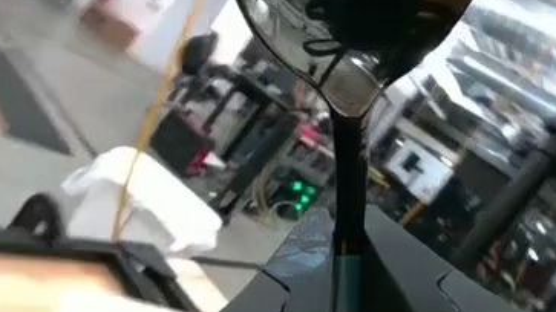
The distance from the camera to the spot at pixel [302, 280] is 3 inches.
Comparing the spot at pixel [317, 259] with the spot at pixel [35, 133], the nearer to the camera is the spot at pixel [317, 259].
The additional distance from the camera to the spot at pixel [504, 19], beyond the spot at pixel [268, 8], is 147 inches.
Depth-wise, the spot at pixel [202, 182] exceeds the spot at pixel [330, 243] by 150 inches.
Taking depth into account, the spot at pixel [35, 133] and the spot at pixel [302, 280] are 126 inches apart.
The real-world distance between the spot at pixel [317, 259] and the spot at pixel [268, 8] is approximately 2 inches.
